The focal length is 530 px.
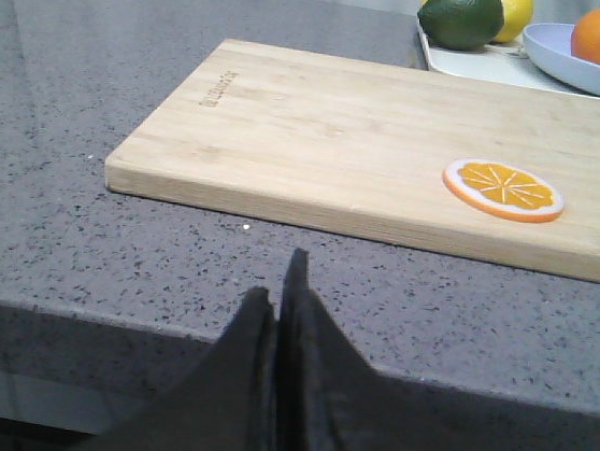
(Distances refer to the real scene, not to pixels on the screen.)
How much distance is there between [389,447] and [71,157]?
0.258 m

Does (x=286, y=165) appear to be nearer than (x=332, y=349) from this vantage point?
No

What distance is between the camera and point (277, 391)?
0.113 m

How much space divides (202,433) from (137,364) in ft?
0.460

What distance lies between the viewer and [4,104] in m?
0.320

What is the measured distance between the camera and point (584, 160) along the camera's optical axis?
321 millimetres

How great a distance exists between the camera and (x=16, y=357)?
0.649ft

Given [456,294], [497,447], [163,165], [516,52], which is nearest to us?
[497,447]

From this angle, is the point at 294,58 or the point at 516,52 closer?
the point at 294,58

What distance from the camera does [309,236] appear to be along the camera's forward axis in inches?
9.68

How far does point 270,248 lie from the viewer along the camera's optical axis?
23.4 centimetres

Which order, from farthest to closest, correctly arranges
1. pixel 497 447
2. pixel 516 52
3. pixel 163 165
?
pixel 516 52 > pixel 163 165 > pixel 497 447

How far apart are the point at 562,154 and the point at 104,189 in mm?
266

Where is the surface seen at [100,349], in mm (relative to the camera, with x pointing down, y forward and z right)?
(45, 192, -72)

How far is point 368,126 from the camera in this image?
324 mm

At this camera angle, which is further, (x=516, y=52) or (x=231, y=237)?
(x=516, y=52)

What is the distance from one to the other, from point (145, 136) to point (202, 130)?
1.23 inches

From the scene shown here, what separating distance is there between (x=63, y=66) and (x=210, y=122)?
0.541 ft

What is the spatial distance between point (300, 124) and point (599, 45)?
368mm

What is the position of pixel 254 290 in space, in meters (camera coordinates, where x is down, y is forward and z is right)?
(0.015, 0.123, -0.011)

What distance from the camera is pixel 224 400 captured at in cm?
7.3

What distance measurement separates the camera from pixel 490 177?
0.277 metres

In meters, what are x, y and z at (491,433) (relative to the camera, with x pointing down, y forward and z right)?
(0.072, 0.189, 0.067)
